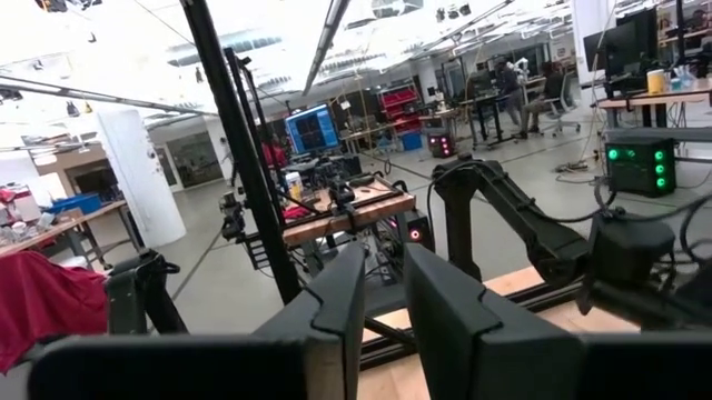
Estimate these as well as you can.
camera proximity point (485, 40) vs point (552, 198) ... point (552, 198)
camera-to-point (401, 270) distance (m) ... 2.49
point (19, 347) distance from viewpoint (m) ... 2.01
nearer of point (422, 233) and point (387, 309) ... point (387, 309)
